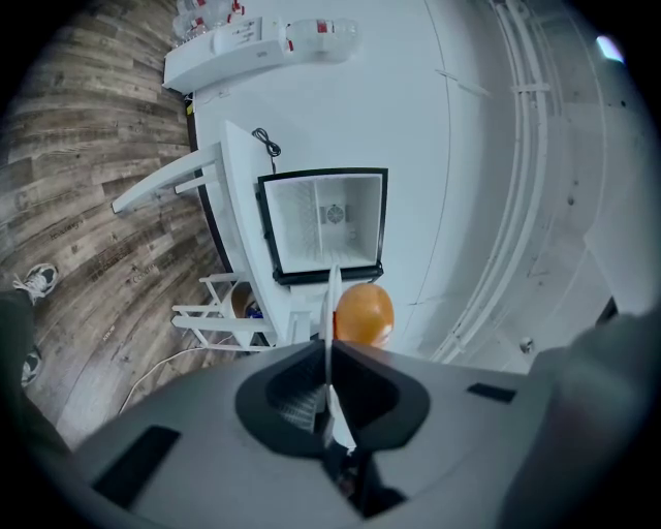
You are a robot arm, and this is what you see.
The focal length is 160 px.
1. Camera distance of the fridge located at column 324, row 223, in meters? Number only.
0.777
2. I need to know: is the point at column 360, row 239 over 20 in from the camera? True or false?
true
